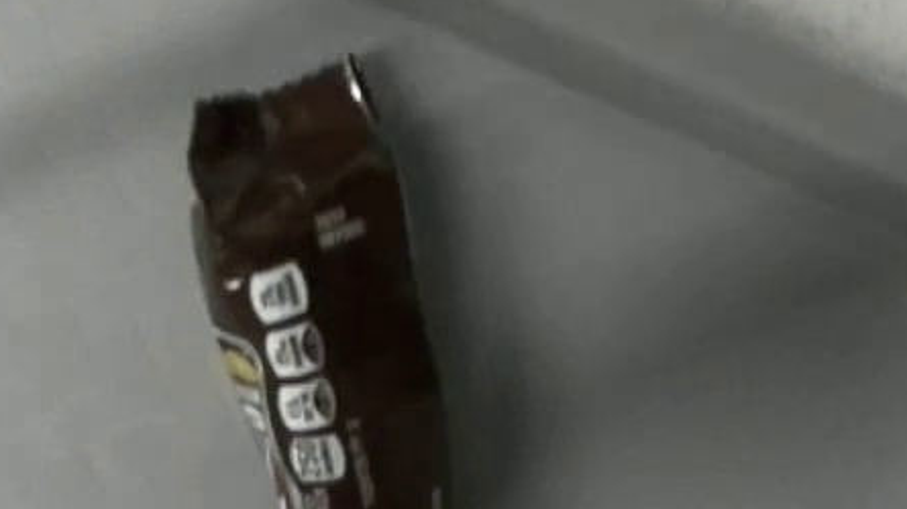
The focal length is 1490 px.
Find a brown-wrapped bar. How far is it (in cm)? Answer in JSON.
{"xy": [298, 186], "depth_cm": 21.6}
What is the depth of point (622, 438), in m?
0.262
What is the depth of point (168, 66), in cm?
22.2
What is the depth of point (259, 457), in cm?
25.2
